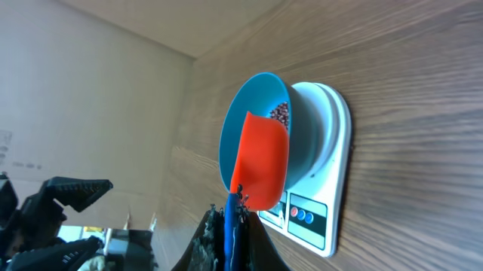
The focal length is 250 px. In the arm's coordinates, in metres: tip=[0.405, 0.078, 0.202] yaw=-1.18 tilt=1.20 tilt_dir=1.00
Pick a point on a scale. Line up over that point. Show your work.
Scale: at (303, 217)
Where the gripper would land: (453, 238)
Gap right in the picture ≈ -0.149 m
Gap up in the picture ≈ 0.029 m
Picture right, in the arm's axes = (cos(yaw), sin(yaw)) = (cos(-1.18), sin(-1.18)) = (0.381, -0.925)
Picture up, in the arm's axes = (-sin(yaw), cos(yaw)) = (0.925, 0.381)
Move = gap right * picture right + gap up * picture up = -0.149 * (0.381, -0.925) + 0.029 * (0.925, 0.381) = (-0.030, 0.149) m
New position = tip + move = (0.405, 0.078) + (-0.030, 0.149) = (0.375, 0.227) m
Length of the move = sqrt((-0.030)^2 + 0.149^2) = 0.152 m
Lined up already (within 0.02 m)? 0.152 >= 0.02, so no
